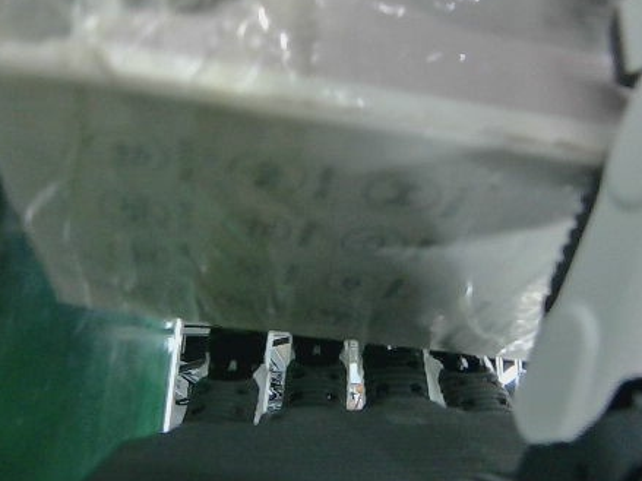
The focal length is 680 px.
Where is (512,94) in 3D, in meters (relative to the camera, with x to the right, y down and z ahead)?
(0.023, -0.018, 0.082)

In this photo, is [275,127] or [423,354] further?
[423,354]

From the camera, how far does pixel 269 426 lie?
98 mm

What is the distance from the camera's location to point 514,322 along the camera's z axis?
0.129 m

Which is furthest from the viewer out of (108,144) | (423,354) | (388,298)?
(423,354)

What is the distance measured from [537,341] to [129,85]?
0.187ft

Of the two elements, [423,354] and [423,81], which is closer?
[423,81]

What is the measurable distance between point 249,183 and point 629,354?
0.052 meters

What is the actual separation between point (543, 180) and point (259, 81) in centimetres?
3.8

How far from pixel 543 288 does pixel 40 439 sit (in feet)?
0.515

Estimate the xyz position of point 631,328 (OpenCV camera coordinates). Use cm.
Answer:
(3.1, 0.9, 6.8)

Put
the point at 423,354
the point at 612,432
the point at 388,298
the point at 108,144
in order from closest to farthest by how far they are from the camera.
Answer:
1. the point at 612,432
2. the point at 108,144
3. the point at 388,298
4. the point at 423,354

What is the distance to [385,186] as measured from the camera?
92mm

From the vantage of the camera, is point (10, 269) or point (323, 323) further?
point (10, 269)

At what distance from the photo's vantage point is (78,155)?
9.3 centimetres

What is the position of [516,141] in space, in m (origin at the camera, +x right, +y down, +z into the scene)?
(0.023, -0.012, 0.081)

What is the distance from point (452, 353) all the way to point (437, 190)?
72 mm

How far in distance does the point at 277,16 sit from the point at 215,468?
5.7 centimetres

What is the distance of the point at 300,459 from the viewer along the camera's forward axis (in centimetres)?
8.9

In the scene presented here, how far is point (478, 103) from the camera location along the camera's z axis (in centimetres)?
8.1

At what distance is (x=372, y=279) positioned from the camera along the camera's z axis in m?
0.119

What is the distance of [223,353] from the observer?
171mm

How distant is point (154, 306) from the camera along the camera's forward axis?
0.144 metres
